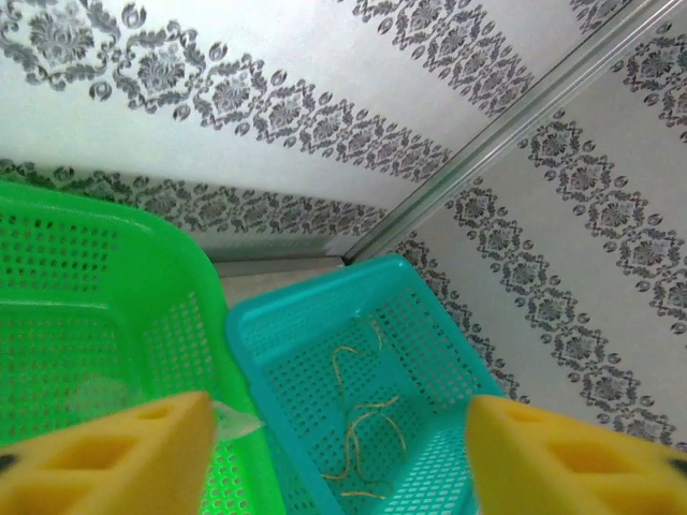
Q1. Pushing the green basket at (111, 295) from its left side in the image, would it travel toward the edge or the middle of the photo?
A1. the middle

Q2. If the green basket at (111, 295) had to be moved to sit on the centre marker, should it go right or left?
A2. right

